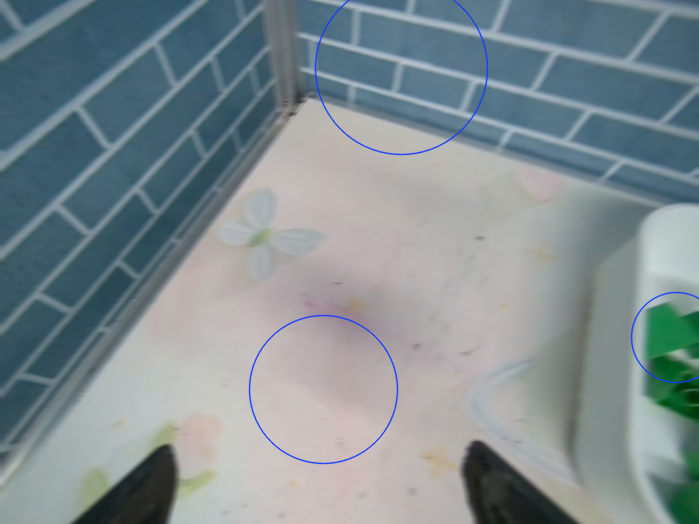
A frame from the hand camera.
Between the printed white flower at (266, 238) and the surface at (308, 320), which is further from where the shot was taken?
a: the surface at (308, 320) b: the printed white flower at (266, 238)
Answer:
b
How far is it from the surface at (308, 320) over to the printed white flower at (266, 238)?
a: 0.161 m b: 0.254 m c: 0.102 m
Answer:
c
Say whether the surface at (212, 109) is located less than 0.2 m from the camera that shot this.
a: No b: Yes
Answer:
a
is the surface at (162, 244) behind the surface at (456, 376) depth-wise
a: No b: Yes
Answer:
b
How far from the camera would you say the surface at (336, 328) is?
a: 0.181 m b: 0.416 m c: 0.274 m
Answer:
c
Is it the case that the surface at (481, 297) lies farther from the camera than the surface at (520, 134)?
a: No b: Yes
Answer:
a
